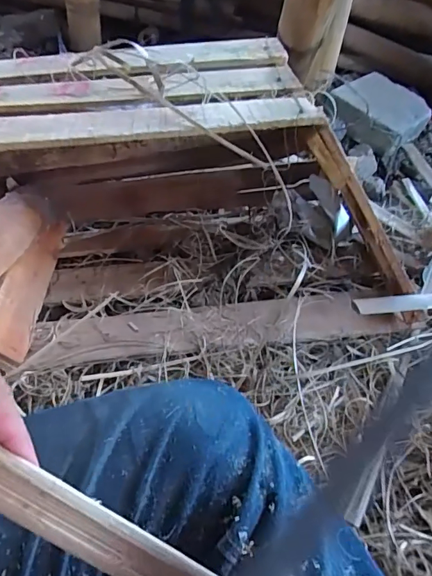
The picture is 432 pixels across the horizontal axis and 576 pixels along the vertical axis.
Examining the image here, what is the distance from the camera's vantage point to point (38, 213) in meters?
0.726

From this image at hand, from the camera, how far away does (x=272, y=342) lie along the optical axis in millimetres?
649

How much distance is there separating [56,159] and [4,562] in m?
0.631

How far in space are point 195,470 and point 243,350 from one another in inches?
13.02

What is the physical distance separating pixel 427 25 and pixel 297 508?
1374mm

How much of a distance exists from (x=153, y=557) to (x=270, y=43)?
667 millimetres

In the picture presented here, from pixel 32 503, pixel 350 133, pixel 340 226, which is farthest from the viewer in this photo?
pixel 350 133

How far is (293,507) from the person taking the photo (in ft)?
1.018

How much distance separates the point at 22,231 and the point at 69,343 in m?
0.189

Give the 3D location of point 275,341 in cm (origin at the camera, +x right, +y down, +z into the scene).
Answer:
(8.6, 7.8, 64.9)

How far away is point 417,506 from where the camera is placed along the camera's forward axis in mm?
530

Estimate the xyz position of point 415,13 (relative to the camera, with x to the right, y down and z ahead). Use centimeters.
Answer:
(54.9, -75.3, 122.2)

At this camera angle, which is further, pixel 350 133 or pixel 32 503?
pixel 350 133

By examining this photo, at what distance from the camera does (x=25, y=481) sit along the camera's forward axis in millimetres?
171

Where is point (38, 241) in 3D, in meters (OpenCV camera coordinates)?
(-0.283, -0.074, 0.707)

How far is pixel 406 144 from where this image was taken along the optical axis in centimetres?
108.8

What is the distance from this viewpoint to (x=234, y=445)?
0.313 m

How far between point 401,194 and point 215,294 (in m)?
0.476

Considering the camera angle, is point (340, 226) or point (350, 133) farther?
point (350, 133)

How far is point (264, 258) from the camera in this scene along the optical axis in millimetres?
759

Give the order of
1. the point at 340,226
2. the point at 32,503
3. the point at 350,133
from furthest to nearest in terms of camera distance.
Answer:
the point at 350,133, the point at 340,226, the point at 32,503

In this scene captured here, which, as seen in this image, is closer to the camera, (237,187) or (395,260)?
(395,260)

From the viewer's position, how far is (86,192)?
79.9 centimetres
